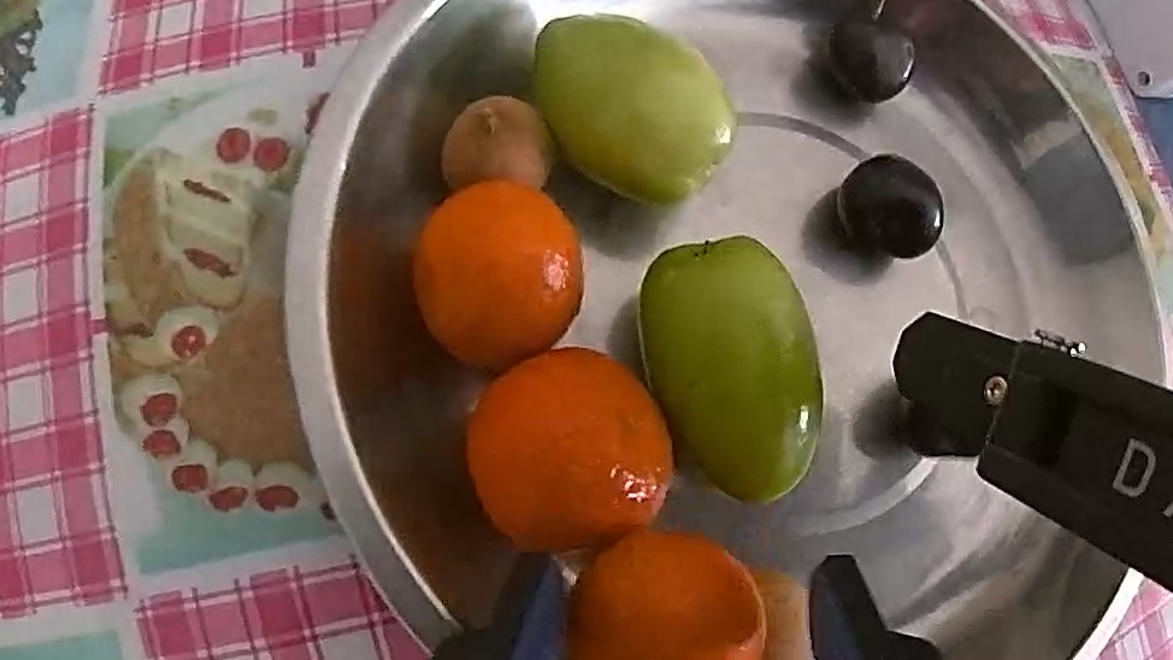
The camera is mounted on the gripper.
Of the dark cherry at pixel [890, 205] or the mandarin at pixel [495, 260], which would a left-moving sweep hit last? the mandarin
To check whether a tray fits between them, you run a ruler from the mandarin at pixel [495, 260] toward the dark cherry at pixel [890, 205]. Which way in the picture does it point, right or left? right
